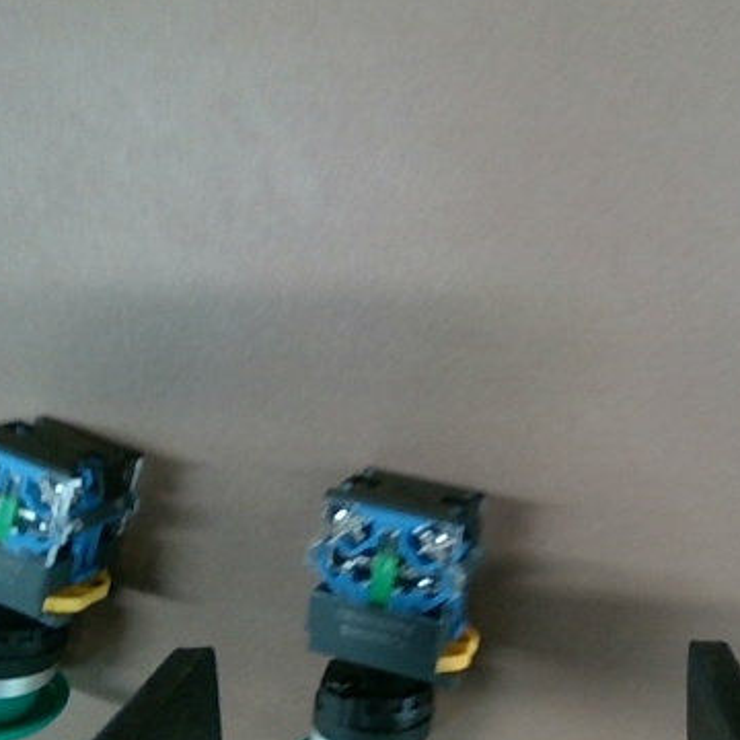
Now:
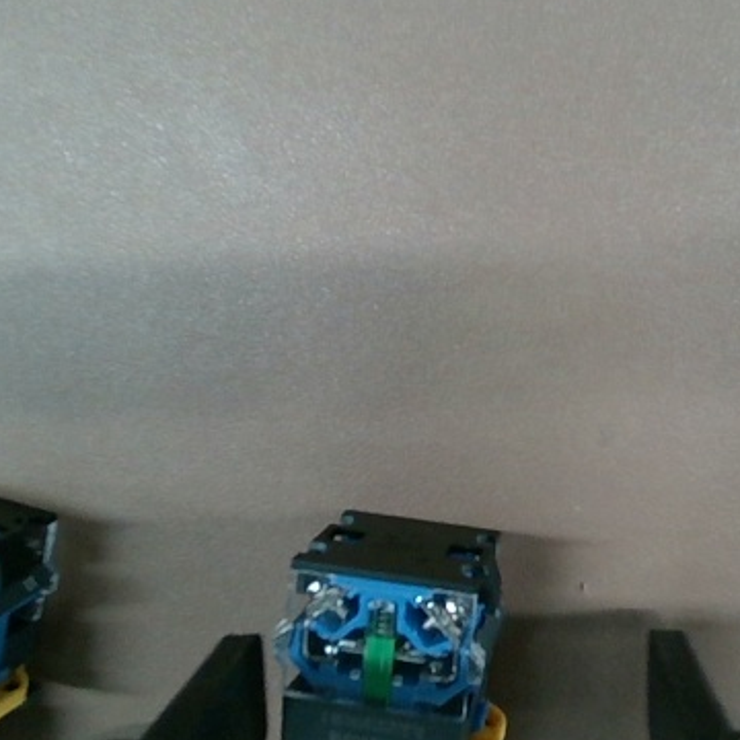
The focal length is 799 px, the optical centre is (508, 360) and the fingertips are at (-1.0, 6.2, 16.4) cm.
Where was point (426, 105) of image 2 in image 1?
[455, 162]
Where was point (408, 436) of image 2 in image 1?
[421, 413]
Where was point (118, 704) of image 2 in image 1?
[174, 609]
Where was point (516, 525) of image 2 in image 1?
[500, 488]
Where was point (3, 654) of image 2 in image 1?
[94, 556]
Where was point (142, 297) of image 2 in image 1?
[228, 289]
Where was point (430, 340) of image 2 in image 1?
[446, 342]
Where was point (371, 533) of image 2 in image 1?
[385, 482]
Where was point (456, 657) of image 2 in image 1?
[442, 575]
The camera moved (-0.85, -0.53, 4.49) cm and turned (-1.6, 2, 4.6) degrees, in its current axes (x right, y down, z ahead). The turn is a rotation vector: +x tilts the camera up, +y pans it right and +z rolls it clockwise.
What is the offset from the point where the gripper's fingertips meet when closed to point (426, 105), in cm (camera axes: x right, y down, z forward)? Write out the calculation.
In image 1: (455, 162)
Lens distortion: small
With the camera's turn undone = (455, 162) rotated by (1.6, -2, -4.6) degrees = (410, 144)
Disparity in y = 144 − 105 = 39 px
Pixels from centre = 144 − 360 = -216 px
Depth = (focal length × move down − pixels from centre × move ahead) ÷ disparity = (799 × (-0.53) − (-216) × 4.49) ÷ 39 = (-423.47 − (-969.84)) ÷ 39 = 546.37 ÷ 39 = 14.0 cm
Right of the camera = (x − centre x) × depth ÷ focal length = (426 − 508) × 14.0 ÷ 799 = -1.4 cm
Down from the camera = (y − centre y) × depth ÷ focal length = (105 − 360) × 14.0 ÷ 799 = -4.5 cm
Offset = (right, down, depth) − fingertips = (-1.4, -4.5, 14.0) − (-1.0, 6.2, 16.4) = (-0.4, -10.7, -2.4) cm
Between the fingers? no
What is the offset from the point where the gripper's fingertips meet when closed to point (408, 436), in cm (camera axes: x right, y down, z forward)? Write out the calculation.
In image 1: (421, 413)
Lens distortion: small
With the camera's turn undone = (421, 413) rotated by (1.6, -2, -4.6) degrees = (397, 399)
Disparity in y = 399 − 436 = -37 px
Pixels from centre = 399 − 360 = 39 px
Depth = (focal length × move down − pixels from centre × move ahead) ÷ disparity = (799 × (-0.53) − 39 × 4.49) ÷ (-37) = (-423.47 − 175.11) ÷ (-37) = -598.58 ÷ (-37) = 16.2 cm
Right of the camera = (x − centre x) × depth ÷ focal length = (408 − 508) × 16.2 ÷ 799 = -2.0 cm
Down from the camera = (y − centre y) × depth ÷ focal length = (436 − 360) × 16.2 ÷ 799 = 1.5 cm
Offset = (right, down, depth) − fingertips = (-2.0, 1.5, 16.2) − (-1.0, 6.2, 16.4) = (-1.0, -4.7, -0.2) cm
Between the fingers? no
